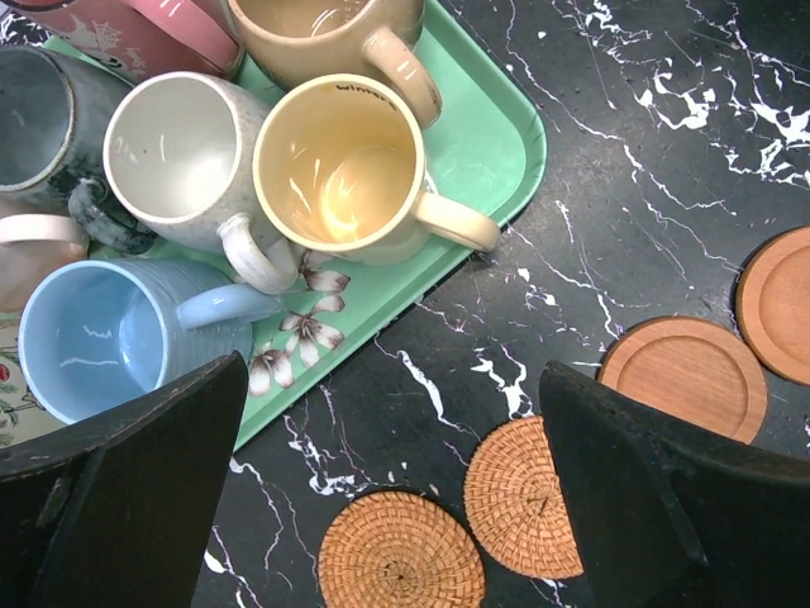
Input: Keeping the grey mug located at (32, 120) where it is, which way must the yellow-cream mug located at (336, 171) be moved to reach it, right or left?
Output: left
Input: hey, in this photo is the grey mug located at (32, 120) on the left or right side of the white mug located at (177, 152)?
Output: left
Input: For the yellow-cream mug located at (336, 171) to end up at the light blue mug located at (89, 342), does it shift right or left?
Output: left
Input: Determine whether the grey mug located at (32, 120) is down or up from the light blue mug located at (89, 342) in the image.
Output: up
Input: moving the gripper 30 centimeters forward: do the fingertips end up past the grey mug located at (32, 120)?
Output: yes
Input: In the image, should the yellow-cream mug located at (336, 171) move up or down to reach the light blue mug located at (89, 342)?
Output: down
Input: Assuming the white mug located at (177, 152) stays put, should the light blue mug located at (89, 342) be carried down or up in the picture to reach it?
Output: up
